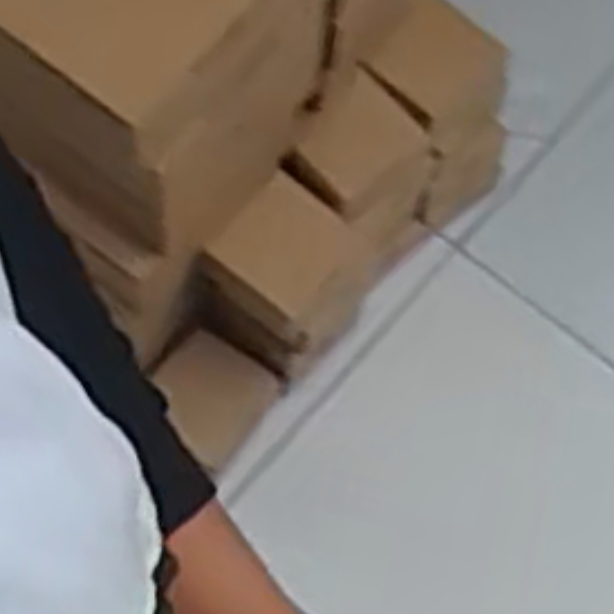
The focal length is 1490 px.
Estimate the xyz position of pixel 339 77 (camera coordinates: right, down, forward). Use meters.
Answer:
(0.029, -0.209, 1.351)

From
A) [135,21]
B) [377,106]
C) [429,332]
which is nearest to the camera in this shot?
[135,21]

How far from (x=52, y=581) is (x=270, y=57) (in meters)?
0.874

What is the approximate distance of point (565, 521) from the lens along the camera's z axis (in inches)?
55.74

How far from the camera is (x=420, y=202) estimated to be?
147.9 centimetres

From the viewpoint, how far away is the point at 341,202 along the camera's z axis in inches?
54.00

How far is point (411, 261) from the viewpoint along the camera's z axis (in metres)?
1.538

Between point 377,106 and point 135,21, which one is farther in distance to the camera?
point 377,106

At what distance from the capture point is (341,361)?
1486 mm

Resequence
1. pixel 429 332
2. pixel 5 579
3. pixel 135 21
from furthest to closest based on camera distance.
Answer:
pixel 429 332
pixel 135 21
pixel 5 579

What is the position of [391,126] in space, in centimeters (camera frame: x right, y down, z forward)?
(7.7, -16.6, 137.1)

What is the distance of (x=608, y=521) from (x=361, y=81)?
477mm

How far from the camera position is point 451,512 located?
1.409 m

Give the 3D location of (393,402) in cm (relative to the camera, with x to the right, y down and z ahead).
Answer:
(8.5, 9.3, 146.7)

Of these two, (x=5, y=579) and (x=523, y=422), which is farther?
(x=523, y=422)

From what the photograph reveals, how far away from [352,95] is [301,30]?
0.191 metres

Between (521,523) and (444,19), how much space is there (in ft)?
1.566

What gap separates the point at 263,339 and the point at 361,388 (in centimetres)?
12.5

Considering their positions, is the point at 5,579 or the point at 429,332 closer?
the point at 5,579

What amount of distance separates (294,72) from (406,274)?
36.2 centimetres

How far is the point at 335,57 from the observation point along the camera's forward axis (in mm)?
1306

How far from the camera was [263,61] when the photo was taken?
44.94 inches

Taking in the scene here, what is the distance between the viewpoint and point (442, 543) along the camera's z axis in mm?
1389
